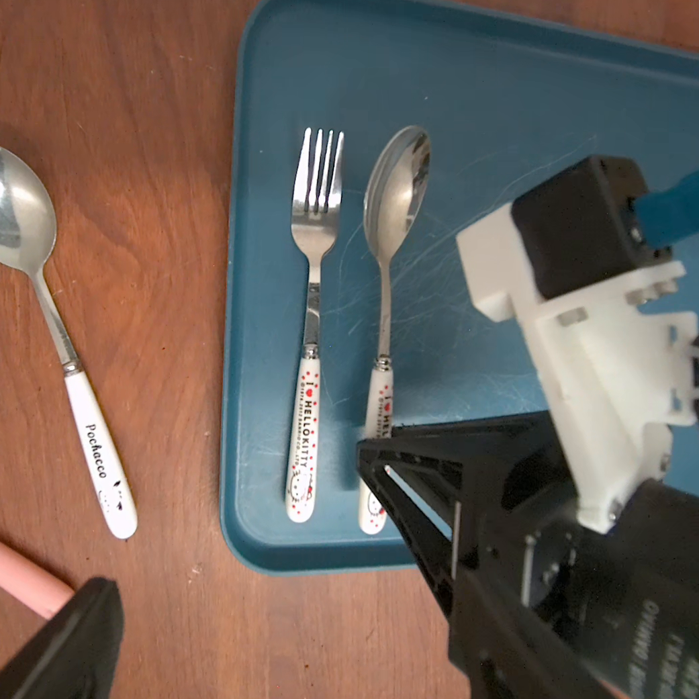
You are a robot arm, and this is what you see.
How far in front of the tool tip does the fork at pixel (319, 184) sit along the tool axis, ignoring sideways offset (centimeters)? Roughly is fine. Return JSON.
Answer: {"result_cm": 16}
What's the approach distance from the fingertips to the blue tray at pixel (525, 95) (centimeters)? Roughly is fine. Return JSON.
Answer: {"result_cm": 20}
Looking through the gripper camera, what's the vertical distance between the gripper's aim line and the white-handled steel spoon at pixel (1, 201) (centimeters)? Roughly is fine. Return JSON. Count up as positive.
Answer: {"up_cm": 5}
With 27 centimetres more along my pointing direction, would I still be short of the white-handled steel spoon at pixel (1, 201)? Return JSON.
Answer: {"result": false}
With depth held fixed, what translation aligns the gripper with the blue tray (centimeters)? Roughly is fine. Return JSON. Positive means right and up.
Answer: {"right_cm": 12, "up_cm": 8}
